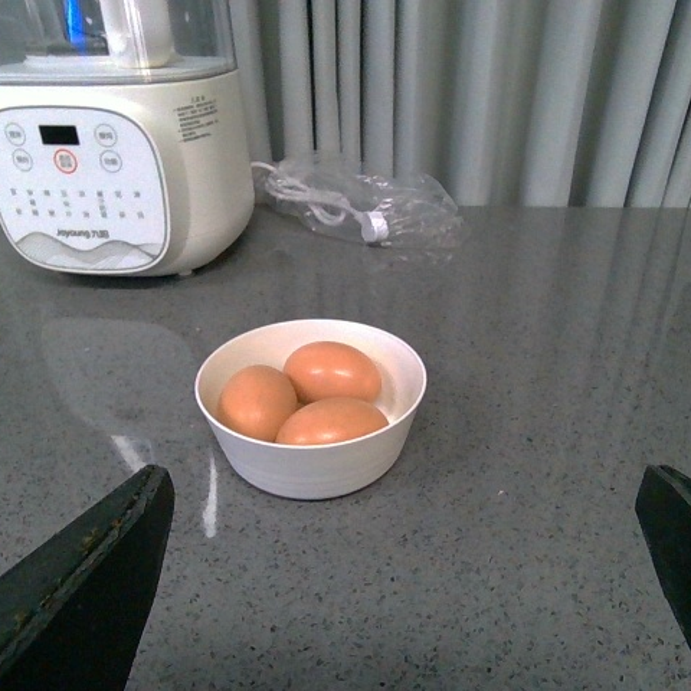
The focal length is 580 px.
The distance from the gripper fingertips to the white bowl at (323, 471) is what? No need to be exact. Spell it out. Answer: sixteen centimetres
